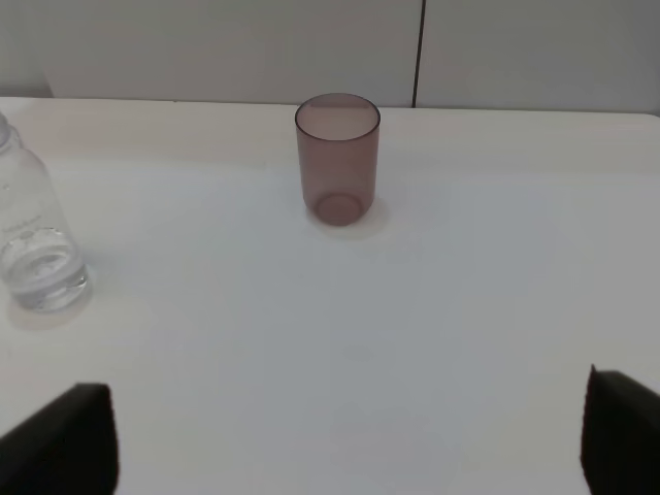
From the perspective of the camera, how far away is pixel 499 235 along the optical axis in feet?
1.809

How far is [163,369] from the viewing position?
45.0cm

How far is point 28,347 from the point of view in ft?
1.516

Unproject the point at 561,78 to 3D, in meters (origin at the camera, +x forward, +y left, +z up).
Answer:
(0.675, -0.244, 0.181)

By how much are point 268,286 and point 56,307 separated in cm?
16.2

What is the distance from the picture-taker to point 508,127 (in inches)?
26.41

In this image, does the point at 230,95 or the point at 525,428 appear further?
the point at 230,95

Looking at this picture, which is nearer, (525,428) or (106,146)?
(525,428)

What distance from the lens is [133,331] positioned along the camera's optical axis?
0.474 meters

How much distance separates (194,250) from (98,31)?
0.284 meters

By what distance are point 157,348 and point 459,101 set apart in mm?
428

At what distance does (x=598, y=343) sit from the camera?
46.8 centimetres

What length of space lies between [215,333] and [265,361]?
0.155ft

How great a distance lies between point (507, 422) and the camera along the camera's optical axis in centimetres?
42.2

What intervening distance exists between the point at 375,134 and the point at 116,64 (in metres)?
0.338

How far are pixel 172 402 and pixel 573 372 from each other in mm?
281

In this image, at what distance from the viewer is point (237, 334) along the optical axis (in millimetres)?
472

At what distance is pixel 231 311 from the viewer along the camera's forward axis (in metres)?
0.488

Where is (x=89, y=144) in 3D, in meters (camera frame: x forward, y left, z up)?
(0.639, 0.245, 0.105)

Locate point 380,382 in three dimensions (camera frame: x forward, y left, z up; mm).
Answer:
(444, -34, -94)

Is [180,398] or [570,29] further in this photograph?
[570,29]
